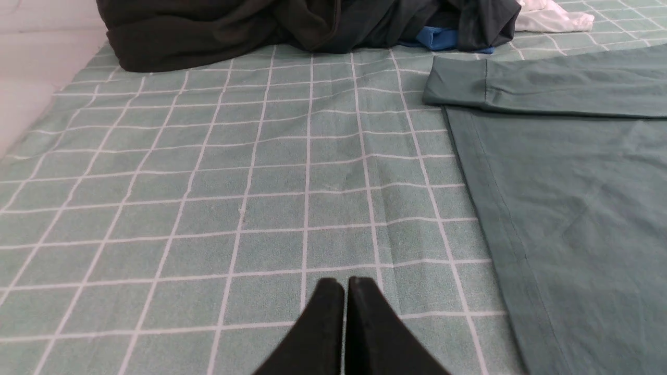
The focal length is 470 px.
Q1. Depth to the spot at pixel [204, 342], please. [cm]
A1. 26.2 cm

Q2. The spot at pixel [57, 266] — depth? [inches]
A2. 12.4 in

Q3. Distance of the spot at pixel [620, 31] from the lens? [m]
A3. 0.573 m

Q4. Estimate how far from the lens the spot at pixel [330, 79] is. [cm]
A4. 51.4 cm

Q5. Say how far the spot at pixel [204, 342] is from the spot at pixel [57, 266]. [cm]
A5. 12.8 cm

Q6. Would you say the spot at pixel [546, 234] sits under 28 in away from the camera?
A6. Yes

